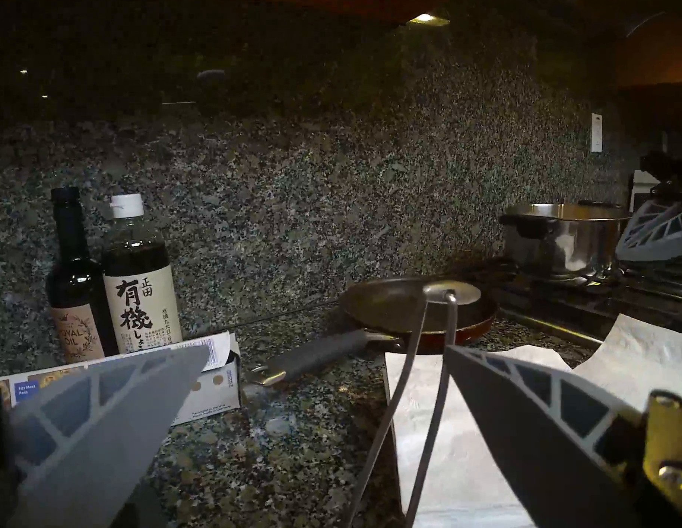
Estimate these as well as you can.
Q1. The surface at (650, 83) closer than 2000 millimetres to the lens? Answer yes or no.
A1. yes

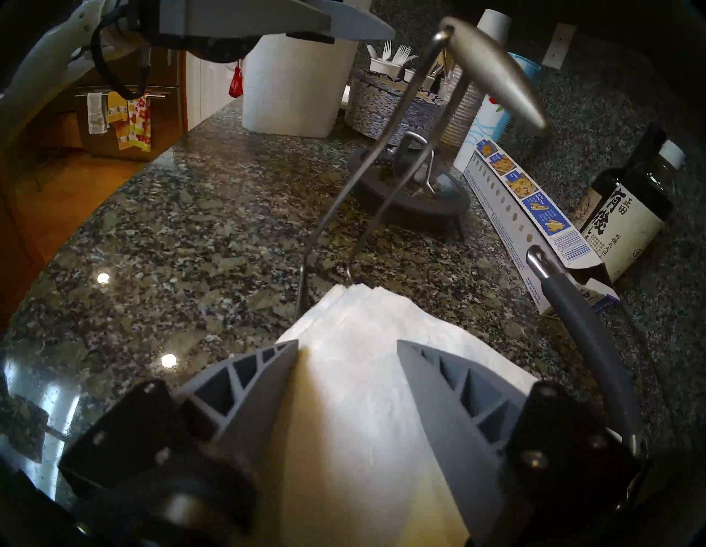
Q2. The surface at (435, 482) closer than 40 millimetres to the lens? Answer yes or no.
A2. no

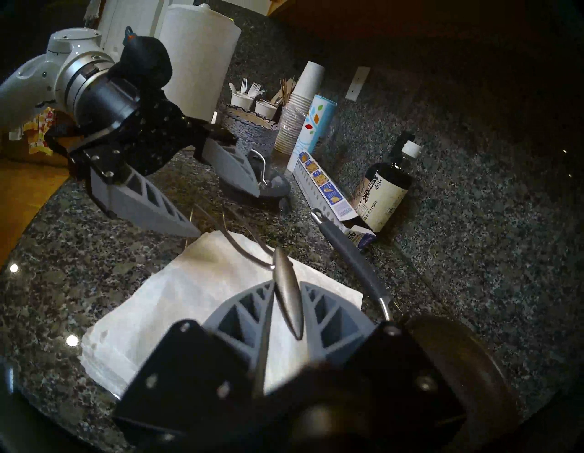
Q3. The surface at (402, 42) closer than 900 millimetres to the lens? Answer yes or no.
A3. yes

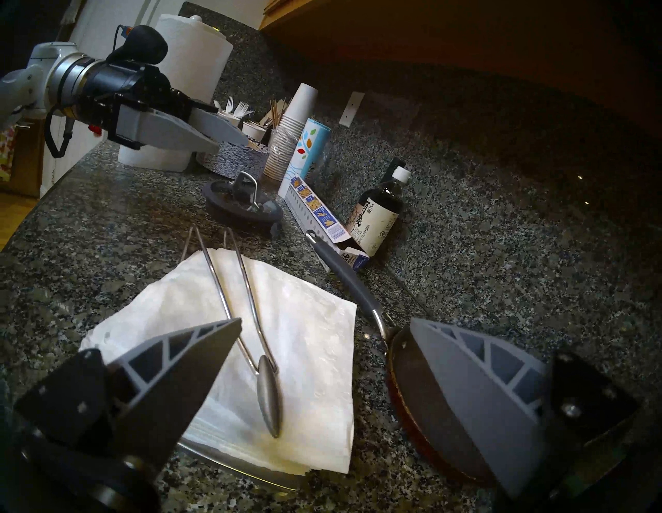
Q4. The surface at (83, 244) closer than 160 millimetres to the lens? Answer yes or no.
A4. no

